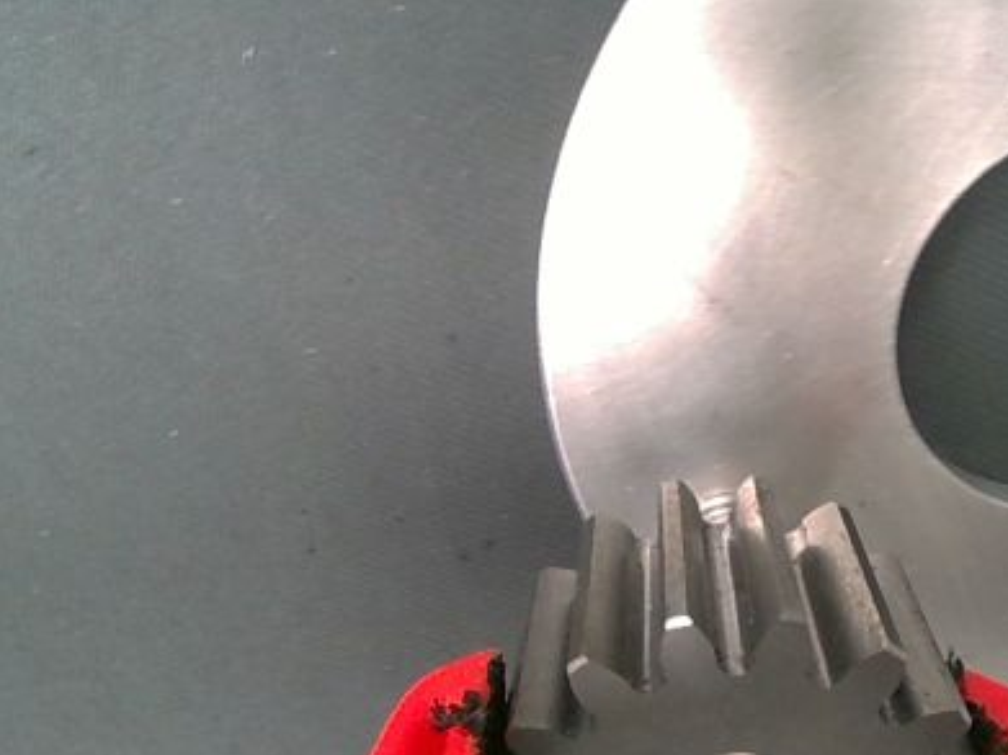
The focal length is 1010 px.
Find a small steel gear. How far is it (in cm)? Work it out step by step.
Position in the image: (741, 717)
Opposite edges: (509, 734), (965, 734)
Size in pixels = 965 − 509 = 456 px
Actual size ≈ 3.6 cm
Depth = focal length × actual size / size in pixels = 1010 × 3.6 / 456 = 8.0 cm
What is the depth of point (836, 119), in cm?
11.6
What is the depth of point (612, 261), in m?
0.122
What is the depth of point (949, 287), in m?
0.128
